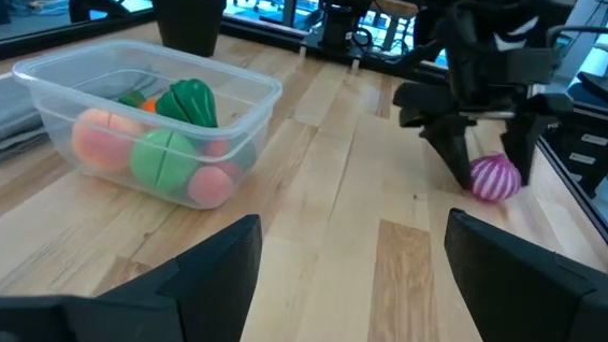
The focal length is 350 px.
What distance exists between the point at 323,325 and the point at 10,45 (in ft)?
1.743

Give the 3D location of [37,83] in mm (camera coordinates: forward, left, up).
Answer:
(243, 182, 60)

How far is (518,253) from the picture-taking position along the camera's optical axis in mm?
73

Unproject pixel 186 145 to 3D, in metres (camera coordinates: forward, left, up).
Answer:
(0.236, 0.078, 0.017)

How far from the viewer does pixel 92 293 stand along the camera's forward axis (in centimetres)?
21.4

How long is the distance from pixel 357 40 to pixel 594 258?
0.537 meters

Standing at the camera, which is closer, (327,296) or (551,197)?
(327,296)

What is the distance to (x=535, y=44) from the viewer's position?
0.333 m

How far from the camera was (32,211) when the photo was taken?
25.9cm

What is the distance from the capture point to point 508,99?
0.346 m

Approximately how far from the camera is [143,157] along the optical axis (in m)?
0.256

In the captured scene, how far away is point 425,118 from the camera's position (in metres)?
0.362

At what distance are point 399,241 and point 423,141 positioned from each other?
0.685 feet

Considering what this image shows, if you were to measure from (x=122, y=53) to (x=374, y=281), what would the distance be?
11.98 inches

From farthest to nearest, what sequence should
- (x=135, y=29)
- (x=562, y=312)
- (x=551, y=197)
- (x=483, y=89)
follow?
(x=135, y=29) > (x=551, y=197) > (x=483, y=89) > (x=562, y=312)

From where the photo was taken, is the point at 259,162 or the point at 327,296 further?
the point at 259,162

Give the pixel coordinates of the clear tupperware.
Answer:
(144, 120)

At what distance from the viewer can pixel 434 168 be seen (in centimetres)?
40.7
